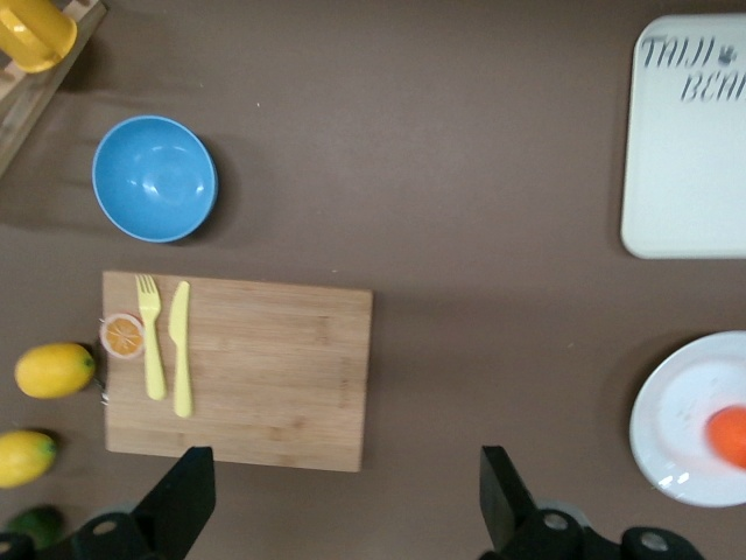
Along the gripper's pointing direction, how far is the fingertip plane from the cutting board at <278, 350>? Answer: 39.4 centimetres
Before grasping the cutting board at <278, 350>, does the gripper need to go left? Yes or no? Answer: yes
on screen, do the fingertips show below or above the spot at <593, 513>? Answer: above
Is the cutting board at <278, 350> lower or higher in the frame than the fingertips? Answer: higher
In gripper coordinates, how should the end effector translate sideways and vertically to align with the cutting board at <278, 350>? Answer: 11.3 centimetres to the left / 5.4 centimetres down
